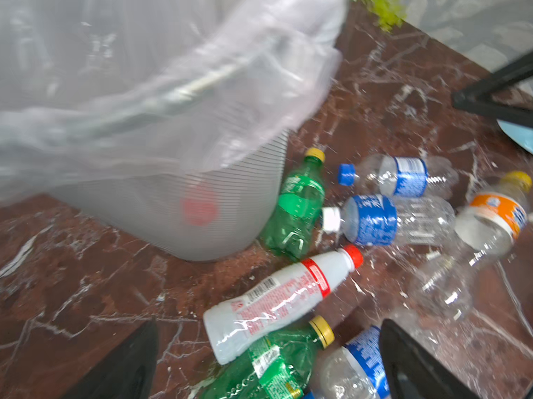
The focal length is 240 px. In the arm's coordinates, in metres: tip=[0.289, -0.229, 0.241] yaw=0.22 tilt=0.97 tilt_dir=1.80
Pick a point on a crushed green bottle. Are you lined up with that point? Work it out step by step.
Crushed green bottle: pixel (261, 382)
Spot straight below the gripper: (270, 338)
Offset right in the image ≈ -0.009 m
Offset up in the image ≈ -0.038 m
Image right, in the arm's axes = (cos(yaw), sin(yaw)) = (cos(0.22), sin(0.22)) = (0.976, 0.218)
Image up, in the arm's axes = (-sin(yaw), cos(yaw)) = (-0.218, 0.976)
Move = offset right × image right + offset up × image up = -0.009 × (0.976, 0.218) + (-0.038) × (-0.218, 0.976) = (0.000, -0.039) m
Target = tip + move = (0.289, -0.229) + (0.000, -0.039) = (0.289, -0.268) m
Length of the move = √(0.000² + (-0.039)²) = 0.039 m
Lined up (within 0.02 m)? 0.039 ≥ 0.02, so no
